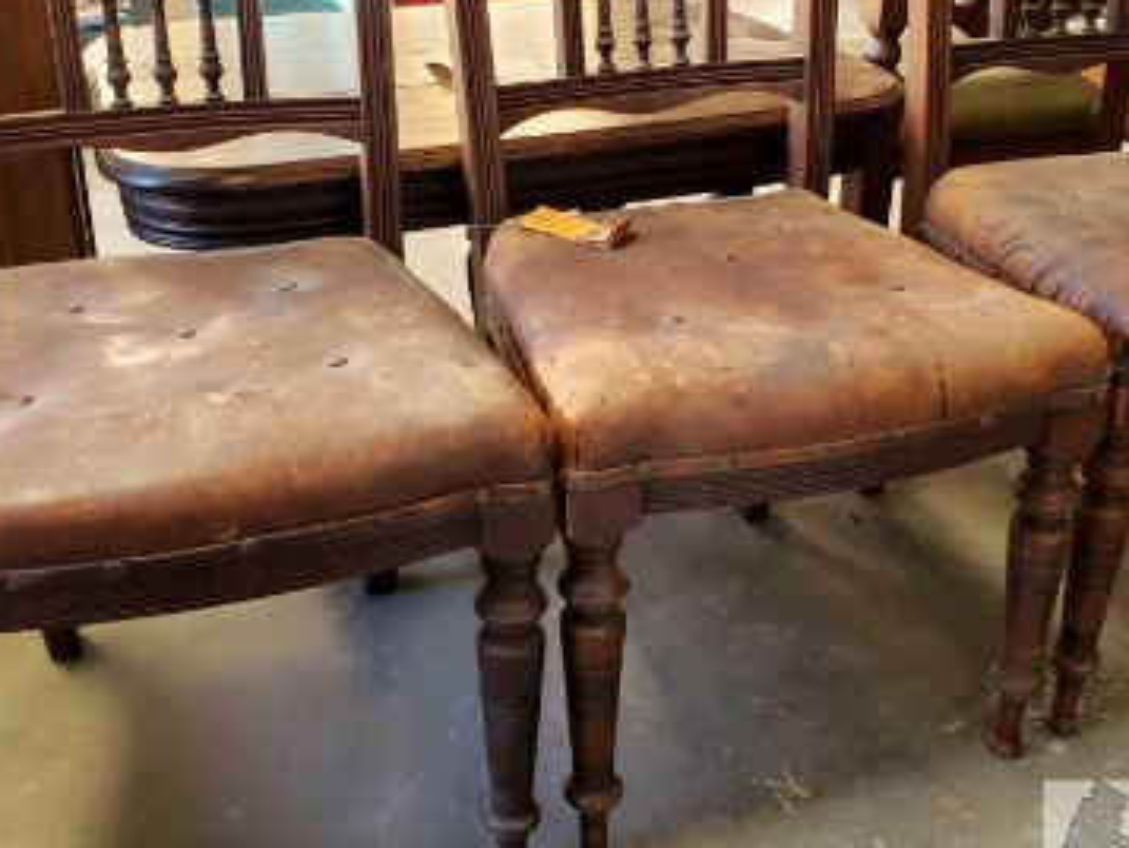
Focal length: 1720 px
What's the range from the camera to the wooden chair located at (757, 273)? Answer in a sentence. Answer: It's 1.37 m away.
Which of the wooden table located at (431, 134) and the brown leather seat cushion located at (169, 412) is the camera farther from? Tell me briefly. Answer: The wooden table, by depth.
